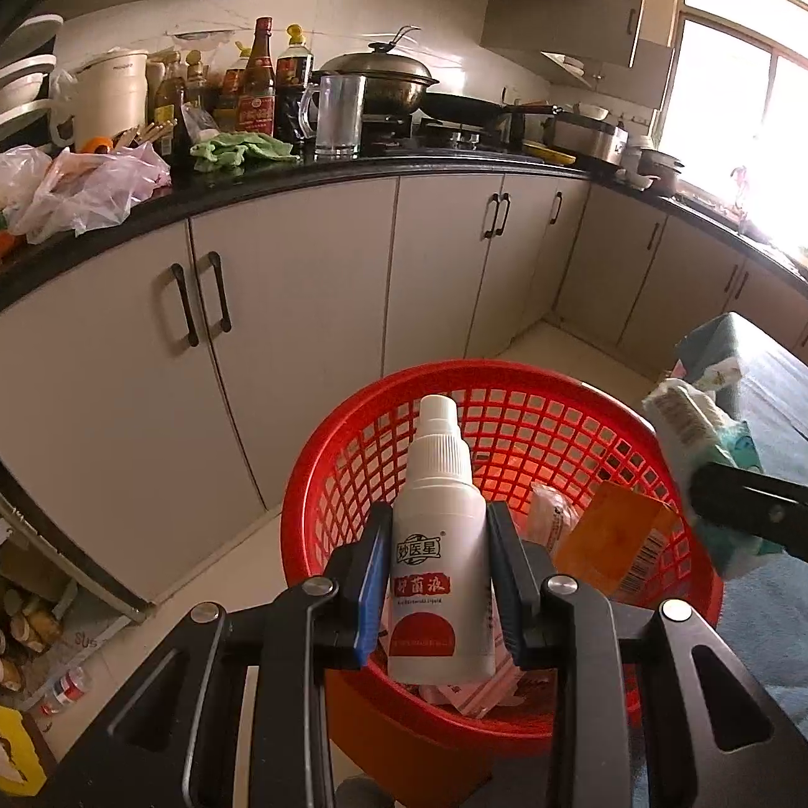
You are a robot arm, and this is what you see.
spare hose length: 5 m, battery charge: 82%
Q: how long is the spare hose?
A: 5 m
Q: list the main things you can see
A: A white bottle held in a black gripper, a red basket with packages in it, cabinets, sauce bottles, a glass mug, a green cloth, pans and plastic bags.
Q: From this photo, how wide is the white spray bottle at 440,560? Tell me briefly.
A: Somewhere near 2.7cm.
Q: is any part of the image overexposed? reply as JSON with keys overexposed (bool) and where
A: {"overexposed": true, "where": "window at upper right"}
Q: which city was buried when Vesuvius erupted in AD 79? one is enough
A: Pompeii was buried by the eruption of Vesuvius in AD 79.
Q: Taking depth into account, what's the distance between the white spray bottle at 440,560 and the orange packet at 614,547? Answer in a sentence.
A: They're about 12.6cm apart.
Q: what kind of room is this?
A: a home kitchen
